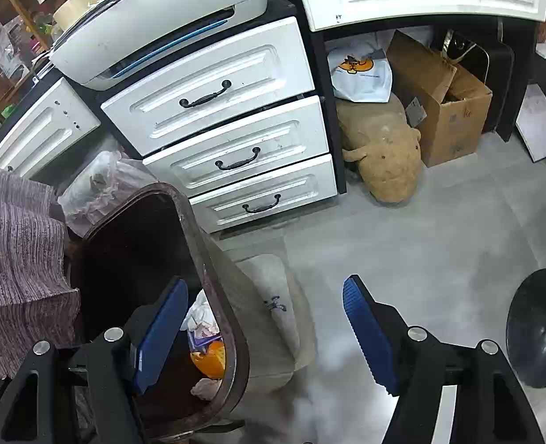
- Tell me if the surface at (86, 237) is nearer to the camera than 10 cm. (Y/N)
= N.
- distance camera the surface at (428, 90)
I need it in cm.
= 62.4
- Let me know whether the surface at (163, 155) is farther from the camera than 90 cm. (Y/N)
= N.
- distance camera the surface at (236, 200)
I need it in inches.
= 29.6
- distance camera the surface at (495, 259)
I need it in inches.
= 23.7
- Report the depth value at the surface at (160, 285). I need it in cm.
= 47.7
